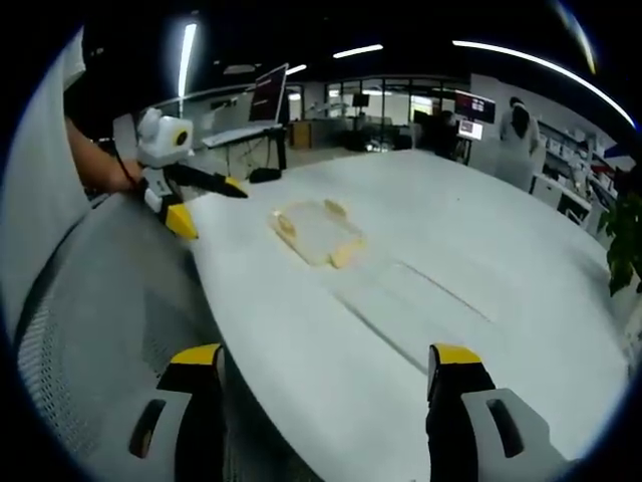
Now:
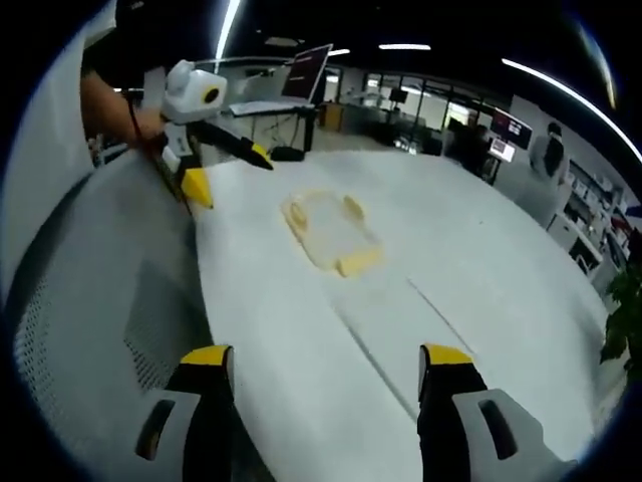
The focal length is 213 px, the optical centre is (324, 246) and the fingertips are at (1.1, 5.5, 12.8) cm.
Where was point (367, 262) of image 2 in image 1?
[356, 252]
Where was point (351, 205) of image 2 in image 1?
[332, 206]
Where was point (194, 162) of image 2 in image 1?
[174, 199]
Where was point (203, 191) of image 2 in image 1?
[186, 224]
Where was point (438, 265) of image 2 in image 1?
[426, 243]
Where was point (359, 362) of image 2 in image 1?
[367, 337]
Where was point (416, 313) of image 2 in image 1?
[414, 288]
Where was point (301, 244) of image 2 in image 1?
[293, 248]
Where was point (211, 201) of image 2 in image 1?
[195, 232]
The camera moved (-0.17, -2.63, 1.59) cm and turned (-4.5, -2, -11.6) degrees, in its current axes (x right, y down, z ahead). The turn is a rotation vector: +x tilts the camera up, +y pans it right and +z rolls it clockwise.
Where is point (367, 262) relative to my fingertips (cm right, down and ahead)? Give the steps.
In image 1: (356, 252)
Lens distortion: small
Corrected for the turn = (356, 252) rotated by (4.5, 2, 11.6) degrees = (363, 242)
Disparity in y = 242 - 262 = -20 px
Pixels from centre = 242 - 246 = -4 px
Depth = (focal length * move down - pixels from centre * move ahead) / disparity = (213 * (-2.63) - (-4) * 1.59) / (-20) = (-560.19 - (-6.36)) / (-20) = -553.83 / (-20) = 27.7 cm
Right of the camera = (x - centre x) * depth / focal length = (367 - 324) * 27.7 / 213 = 5.6 cm
Down from the camera = (y - centre y) * depth / focal length = (262 - 246) * 27.7 / 213 = 2.1 cm
Offset = (right, down, depth) - fingertips = (5.6, 2.1, 27.7) - (1.1, 5.5, 12.8) = (4.5, -3.4, 14.9) cm
Between the fingers? no
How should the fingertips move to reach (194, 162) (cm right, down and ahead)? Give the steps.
In image 1: (174, 199)
Lens distortion: too large to triangulate
Estimated depth ≈ 18.8 cm
Right of the camera ≈ -14.3 cm
Down from the camera ≈ -9.2 cm
Offset = (right, down, depth) - fingertips = (-14.3, -9.2, 18.8) - (1.1, 5.5, 12.8) = (-15.4, -14.7, 6.0) cm
Between the fingers? no
